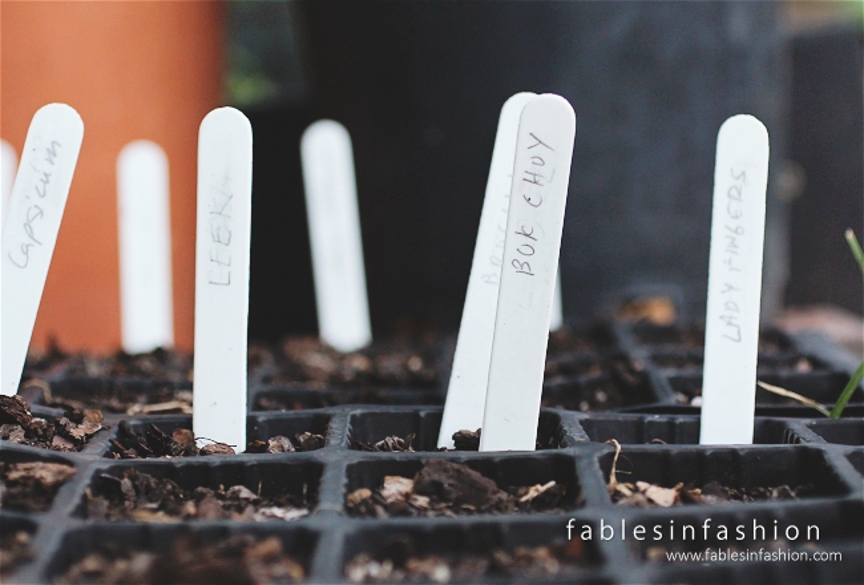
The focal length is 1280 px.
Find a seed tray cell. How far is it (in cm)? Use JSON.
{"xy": [738, 469], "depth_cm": 24.4}
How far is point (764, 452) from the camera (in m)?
0.243
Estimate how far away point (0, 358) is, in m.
0.265
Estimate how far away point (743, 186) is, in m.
0.252
